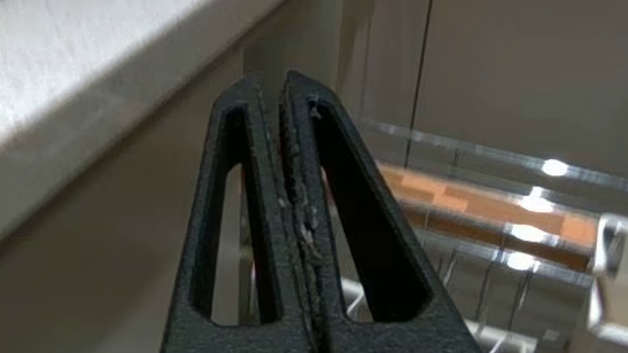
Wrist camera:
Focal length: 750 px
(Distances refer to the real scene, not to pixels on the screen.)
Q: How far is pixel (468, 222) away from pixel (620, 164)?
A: 26.1 cm.
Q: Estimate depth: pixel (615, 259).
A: 67.3 cm.
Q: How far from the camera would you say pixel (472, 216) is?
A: 71.9 cm.
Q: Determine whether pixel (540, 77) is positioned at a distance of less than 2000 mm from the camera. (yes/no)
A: Yes.
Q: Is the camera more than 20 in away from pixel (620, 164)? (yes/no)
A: Yes.
